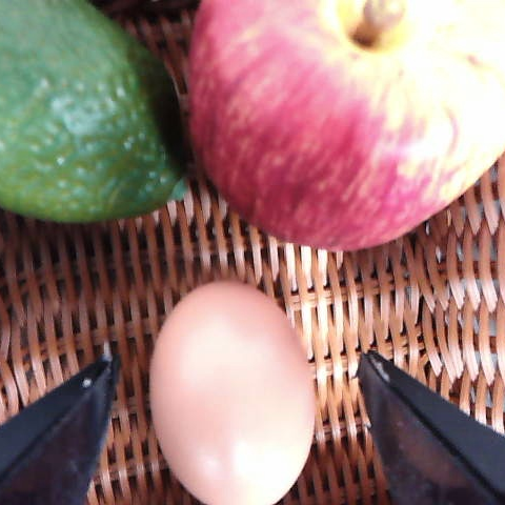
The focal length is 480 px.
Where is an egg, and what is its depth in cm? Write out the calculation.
Location: (231, 386)
Edge pixels: (149, 393), (314, 393)
Size in pixels = 314 - 149 = 165 px
True size ~ 4.2 cm
Depth = focal length * true size / size in pixels = 480 * 4.2 / 165 = 12.2 cm
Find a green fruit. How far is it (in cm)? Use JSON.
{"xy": [31, 99], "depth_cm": 9.4}
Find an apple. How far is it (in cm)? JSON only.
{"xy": [346, 116], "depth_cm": 7.9}
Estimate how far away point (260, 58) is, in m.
0.080
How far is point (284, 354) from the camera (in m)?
0.118
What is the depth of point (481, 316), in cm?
13.7
